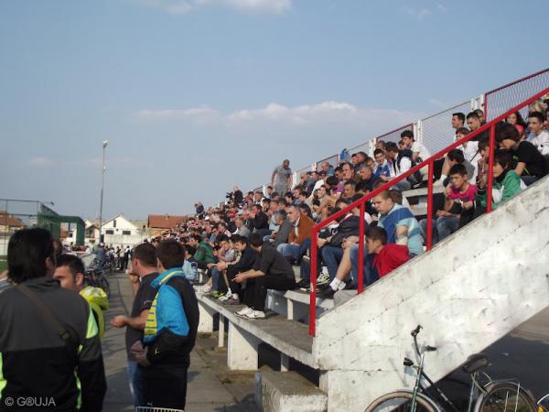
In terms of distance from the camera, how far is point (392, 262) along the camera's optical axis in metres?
6.35

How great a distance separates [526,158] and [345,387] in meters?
3.38

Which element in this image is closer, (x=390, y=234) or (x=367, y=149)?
(x=390, y=234)

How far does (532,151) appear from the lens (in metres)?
7.22

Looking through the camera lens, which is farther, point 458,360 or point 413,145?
point 413,145

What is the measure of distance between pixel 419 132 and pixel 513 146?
23.4 feet

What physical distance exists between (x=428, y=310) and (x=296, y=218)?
19.0 ft

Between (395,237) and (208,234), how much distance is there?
15269 millimetres

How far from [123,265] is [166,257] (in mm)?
45424

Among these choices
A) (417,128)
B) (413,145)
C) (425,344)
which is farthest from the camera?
(417,128)

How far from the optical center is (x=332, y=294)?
7562mm

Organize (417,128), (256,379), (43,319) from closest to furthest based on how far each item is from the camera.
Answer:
1. (43,319)
2. (256,379)
3. (417,128)

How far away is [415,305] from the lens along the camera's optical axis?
600 centimetres

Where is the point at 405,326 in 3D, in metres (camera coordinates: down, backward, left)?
(1.12, -5.97, -1.23)

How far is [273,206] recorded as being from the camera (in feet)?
51.2

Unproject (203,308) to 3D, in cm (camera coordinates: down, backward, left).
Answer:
(242, -1512, 168)

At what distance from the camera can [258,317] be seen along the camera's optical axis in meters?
8.95

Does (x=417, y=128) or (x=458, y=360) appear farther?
(x=417, y=128)

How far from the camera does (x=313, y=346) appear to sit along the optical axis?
591 cm

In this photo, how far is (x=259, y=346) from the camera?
468 inches

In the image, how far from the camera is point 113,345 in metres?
12.2

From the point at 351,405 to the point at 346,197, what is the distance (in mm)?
5545

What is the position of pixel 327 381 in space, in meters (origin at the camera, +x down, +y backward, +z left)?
(1.62, -5.89, -0.49)
